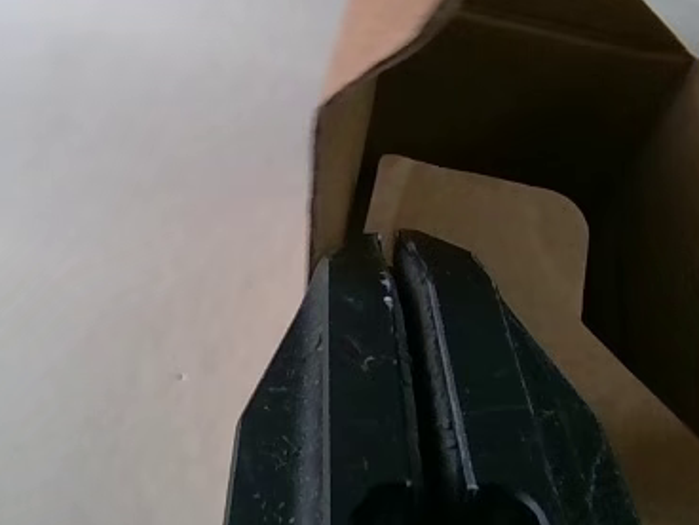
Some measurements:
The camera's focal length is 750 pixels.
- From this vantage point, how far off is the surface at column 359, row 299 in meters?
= 0.075
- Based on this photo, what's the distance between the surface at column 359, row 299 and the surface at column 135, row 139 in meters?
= 0.149
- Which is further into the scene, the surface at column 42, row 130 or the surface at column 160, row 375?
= surface at column 42, row 130
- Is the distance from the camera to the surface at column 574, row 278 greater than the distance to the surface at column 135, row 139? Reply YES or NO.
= NO
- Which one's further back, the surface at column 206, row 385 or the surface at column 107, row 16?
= surface at column 107, row 16
